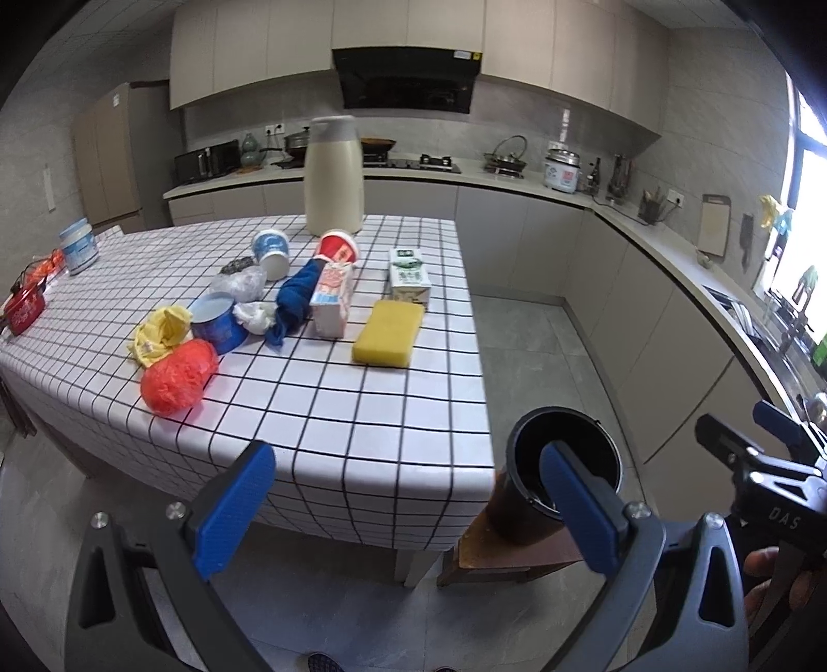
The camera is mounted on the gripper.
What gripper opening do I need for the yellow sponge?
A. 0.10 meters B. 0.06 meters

B

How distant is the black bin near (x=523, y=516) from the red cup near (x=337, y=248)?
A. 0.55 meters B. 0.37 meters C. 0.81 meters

A

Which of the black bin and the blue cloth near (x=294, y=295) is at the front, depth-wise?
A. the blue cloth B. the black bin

A

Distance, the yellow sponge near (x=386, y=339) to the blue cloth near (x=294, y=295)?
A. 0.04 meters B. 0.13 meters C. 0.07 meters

B

